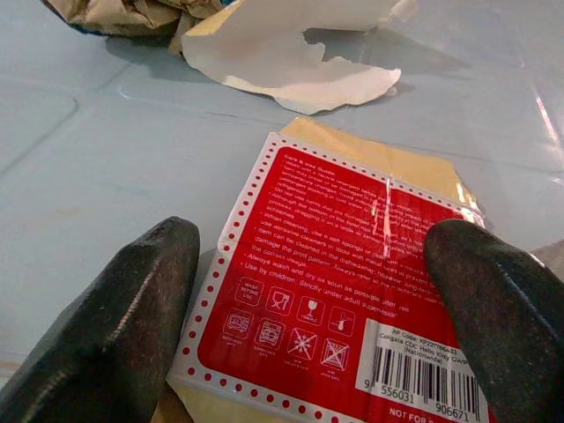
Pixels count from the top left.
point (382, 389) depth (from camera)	82 mm.
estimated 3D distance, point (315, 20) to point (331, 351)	171 mm.
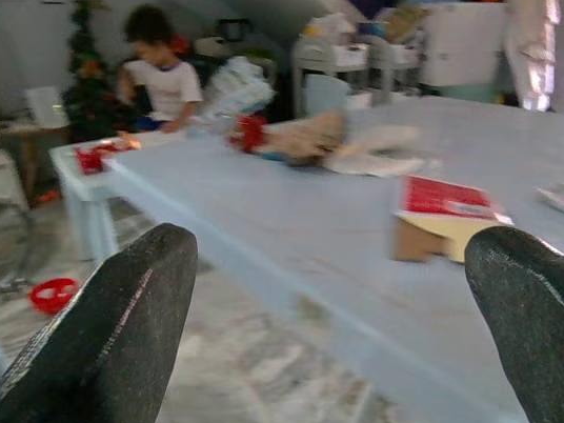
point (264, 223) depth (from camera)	350 mm.
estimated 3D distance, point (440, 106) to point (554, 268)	817 mm.
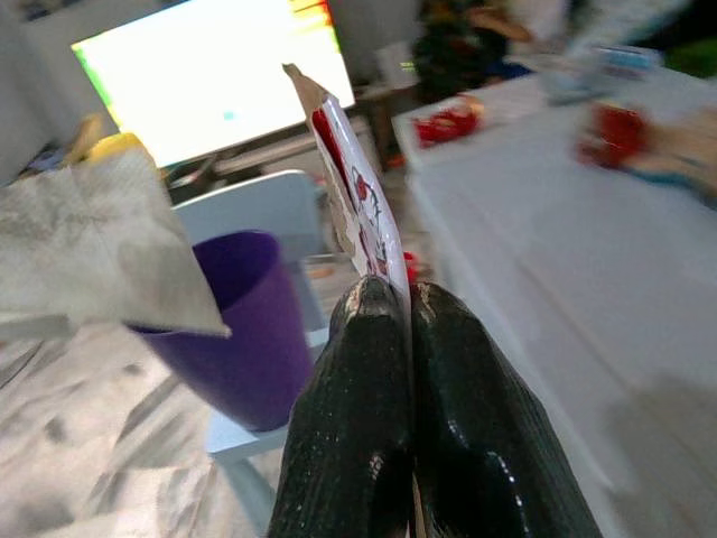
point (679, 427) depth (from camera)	169 mm.
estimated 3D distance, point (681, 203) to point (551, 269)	97 mm.
